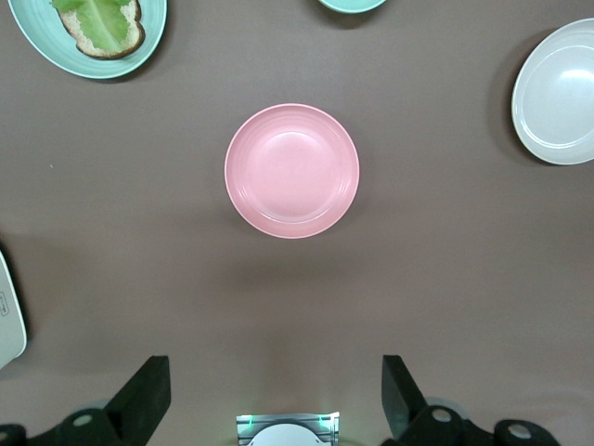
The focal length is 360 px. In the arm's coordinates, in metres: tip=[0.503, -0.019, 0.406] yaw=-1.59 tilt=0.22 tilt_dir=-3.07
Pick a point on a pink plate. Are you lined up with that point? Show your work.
Pink plate: at (291, 163)
Where the gripper would land: (287, 187)
Gap right in the picture ≈ 0.007 m
Gap up in the picture ≈ 0.036 m
Picture right, in the arm's axes = (cos(yaw), sin(yaw)) = (cos(-1.59), sin(-1.59)) = (-0.019, -1.000)
Picture up, in the arm's axes = (-sin(yaw), cos(yaw)) = (1.000, -0.019)
Move = gap right × picture right + gap up × picture up = 0.007 × (-0.019, -1.000) + 0.036 × (1.000, -0.019) = (0.036, -0.008) m
New position = tip + move = (0.503, -0.019) + (0.036, -0.008) = (0.539, -0.027) m
Length of the move = √(0.036² + (-0.008)²) = 0.037 m
Lined up (within 0.02 m)? 0.037 ≥ 0.02, so no
